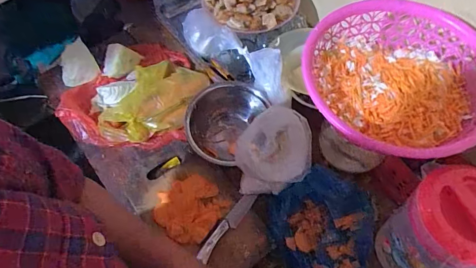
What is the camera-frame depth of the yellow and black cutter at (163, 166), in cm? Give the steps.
Edge pixels: (147, 178), (180, 157)
Physical size across the line of sight ≈ 8.0 cm
Apparent size = √((180 − 147)² + (178 − 157)²) = 39 px
Focal length ≈ 350 px
Distance = focal length × physical size / apparent size = 350 × 8.0 / 39 = 71.8 cm
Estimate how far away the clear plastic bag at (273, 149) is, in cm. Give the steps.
Edge pixels: (273, 105), (273, 193)
Physical size across the line of sight ≈ 16.2 cm
Apparent size = 193 − 105 = 88 px
Distance = focal length × physical size / apparent size = 350 × 16.2 / 88 = 64.4 cm
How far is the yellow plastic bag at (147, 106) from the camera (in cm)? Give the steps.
Edge pixels: (180, 66), (119, 142)
Physical size across the line of sight ≈ 21.9 cm
Apparent size = √((180 − 119)² + (142 − 66)²) = 97 px
Distance = focal length × physical size / apparent size = 350 × 21.9 / 97 = 79.0 cm
